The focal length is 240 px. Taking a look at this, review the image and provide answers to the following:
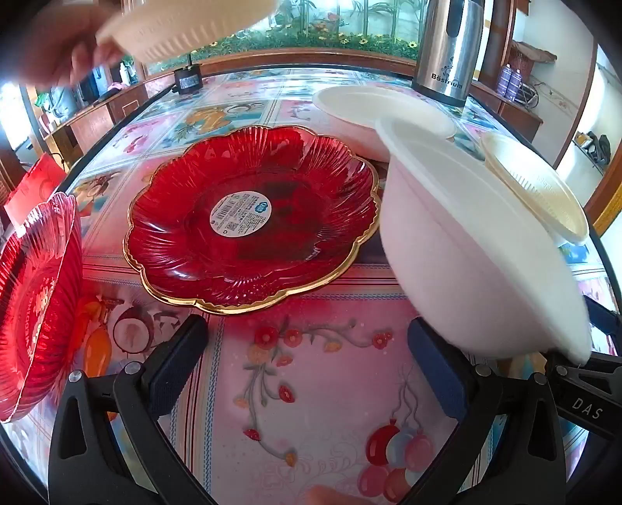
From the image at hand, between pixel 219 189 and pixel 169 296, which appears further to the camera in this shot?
pixel 219 189

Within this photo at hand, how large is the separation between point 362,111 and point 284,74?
11.71 inches

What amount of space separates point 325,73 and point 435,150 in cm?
43.0

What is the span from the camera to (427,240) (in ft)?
0.206

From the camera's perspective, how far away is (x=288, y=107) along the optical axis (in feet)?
0.893

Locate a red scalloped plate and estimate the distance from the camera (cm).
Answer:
(253, 217), 15.3 cm

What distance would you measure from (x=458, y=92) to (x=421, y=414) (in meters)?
0.521

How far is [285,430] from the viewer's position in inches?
3.29

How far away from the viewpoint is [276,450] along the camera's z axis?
0.077 metres

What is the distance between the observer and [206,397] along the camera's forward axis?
9.0cm

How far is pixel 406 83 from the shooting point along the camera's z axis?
0.409m

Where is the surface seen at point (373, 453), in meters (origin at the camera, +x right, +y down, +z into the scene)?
(0.028, 0.088, 0.075)

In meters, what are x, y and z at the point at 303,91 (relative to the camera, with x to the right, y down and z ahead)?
(-0.007, -0.257, 0.317)

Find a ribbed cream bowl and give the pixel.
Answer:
(186, 27)

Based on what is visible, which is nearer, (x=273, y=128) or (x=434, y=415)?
(x=434, y=415)

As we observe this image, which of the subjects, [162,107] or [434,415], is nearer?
[434,415]

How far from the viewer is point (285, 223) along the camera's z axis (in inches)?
5.89

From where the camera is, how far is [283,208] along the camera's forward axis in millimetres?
158

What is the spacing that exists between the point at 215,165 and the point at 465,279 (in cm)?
18.1
